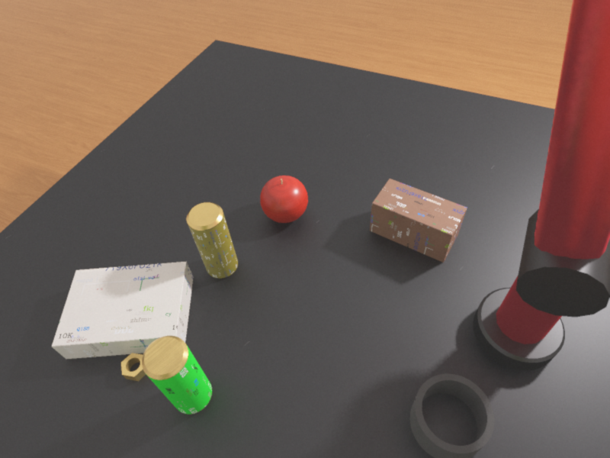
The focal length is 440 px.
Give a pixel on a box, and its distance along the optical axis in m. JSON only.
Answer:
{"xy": [416, 219], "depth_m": 0.691}

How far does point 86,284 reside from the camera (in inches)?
26.88

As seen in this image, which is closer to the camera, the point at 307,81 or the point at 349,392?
the point at 349,392

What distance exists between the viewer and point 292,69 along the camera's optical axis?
1.108 metres

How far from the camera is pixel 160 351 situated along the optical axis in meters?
0.510

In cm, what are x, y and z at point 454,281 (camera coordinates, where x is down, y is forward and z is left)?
(8.3, 70.1, -23.6)

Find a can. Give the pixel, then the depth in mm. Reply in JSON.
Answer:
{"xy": [213, 239], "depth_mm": 646}

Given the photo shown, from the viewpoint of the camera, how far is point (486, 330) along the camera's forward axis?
0.609m

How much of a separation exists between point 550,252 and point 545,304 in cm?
7.1

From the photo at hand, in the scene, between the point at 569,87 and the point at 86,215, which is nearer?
the point at 569,87

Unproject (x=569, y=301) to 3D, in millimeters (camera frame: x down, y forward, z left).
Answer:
(77, 475, -283)

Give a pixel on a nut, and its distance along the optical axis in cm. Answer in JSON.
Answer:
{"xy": [129, 364], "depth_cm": 63.5}

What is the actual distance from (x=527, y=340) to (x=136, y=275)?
1.867 ft

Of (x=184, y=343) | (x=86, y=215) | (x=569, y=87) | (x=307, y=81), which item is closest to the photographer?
(x=569, y=87)

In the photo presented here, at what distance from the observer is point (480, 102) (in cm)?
98.3

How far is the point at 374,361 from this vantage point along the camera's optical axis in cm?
62.7

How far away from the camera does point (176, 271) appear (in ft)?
2.259

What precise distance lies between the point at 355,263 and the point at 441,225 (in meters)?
0.150

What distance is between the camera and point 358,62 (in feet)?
7.805

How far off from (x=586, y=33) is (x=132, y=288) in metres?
0.627
